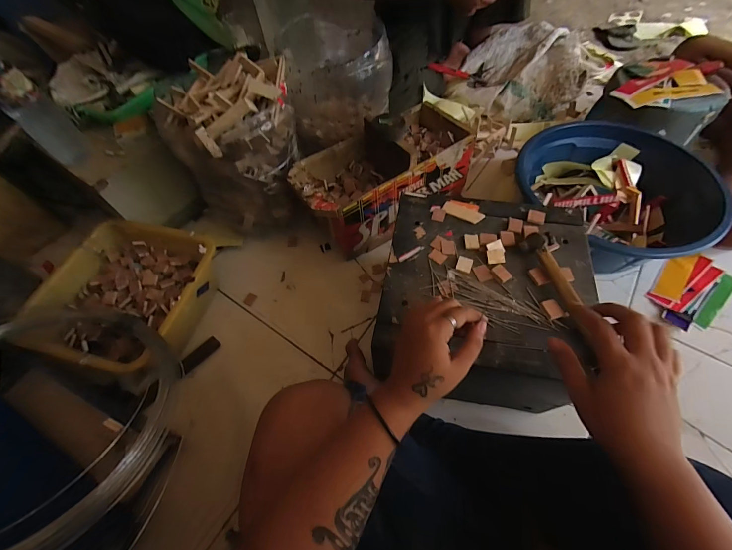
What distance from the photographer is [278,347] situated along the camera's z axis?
2.050ft

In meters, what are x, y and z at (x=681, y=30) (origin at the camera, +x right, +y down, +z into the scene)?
(1.420, -1.101, 1.427)

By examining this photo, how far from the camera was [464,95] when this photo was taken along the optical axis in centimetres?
95.5

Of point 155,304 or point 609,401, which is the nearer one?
point 609,401

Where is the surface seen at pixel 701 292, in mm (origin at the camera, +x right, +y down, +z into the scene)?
(656, 34, 620)

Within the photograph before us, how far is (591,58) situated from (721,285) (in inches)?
51.98

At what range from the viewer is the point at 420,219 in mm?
496

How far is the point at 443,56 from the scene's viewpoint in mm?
1066

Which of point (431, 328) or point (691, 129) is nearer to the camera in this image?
point (431, 328)

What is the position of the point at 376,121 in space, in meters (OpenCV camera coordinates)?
(0.020, -0.288, 0.596)

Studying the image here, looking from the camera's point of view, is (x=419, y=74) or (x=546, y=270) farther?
(x=419, y=74)

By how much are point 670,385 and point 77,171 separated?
0.95 metres

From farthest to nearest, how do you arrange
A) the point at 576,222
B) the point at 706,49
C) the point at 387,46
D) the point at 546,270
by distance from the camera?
the point at 706,49, the point at 387,46, the point at 576,222, the point at 546,270

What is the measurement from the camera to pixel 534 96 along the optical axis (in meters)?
0.90

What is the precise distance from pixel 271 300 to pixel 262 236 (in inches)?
7.19

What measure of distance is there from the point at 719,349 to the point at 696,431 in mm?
173

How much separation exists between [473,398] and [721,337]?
48.6cm

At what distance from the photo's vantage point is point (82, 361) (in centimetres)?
47.9

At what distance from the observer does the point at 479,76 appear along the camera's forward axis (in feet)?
3.38

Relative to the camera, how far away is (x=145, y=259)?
0.64 metres

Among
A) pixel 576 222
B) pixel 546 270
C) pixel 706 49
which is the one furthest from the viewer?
pixel 706 49

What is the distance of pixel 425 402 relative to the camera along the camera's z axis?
30.7 cm

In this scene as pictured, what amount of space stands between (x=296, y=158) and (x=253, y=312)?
13.15 inches
